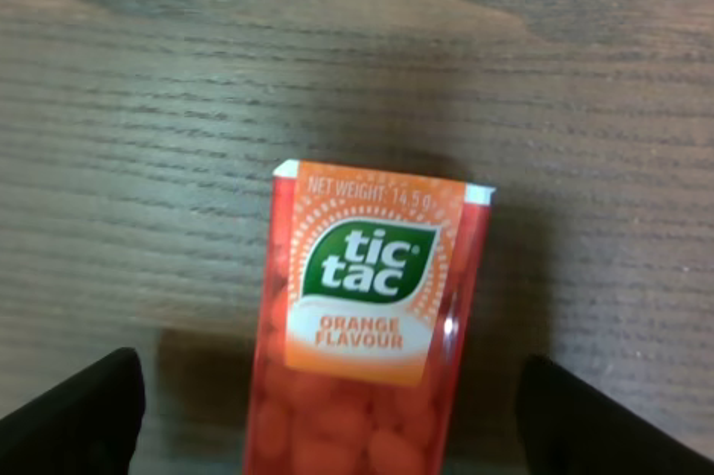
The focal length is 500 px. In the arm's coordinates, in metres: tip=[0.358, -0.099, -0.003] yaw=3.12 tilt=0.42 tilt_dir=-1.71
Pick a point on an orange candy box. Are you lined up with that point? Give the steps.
Orange candy box: at (369, 308)
Going straight down, the gripper lands at: (320, 384)
Error right in the image ~ 0.008 m
Error up in the image ~ 0.019 m
Image right, in the arm's axes = (cos(yaw), sin(yaw)) = (cos(3.12), sin(3.12)) = (-1.000, 0.022)
Image up, in the arm's axes = (-sin(yaw), cos(yaw)) = (-0.022, -1.000)
Move = error right * image right + error up * image up = 0.008 * (-1.000, 0.022) + 0.019 * (-0.022, -1.000) = (-0.008, -0.019) m
Target = tip + move = (0.358, -0.099) + (-0.008, -0.019) = (0.350, -0.118) m
Length of the move = sqrt((-0.008)**2 + (-0.019)**2) = 0.021 m
Lined up (within 0.02 m)? 0.021 >= 0.02, so no
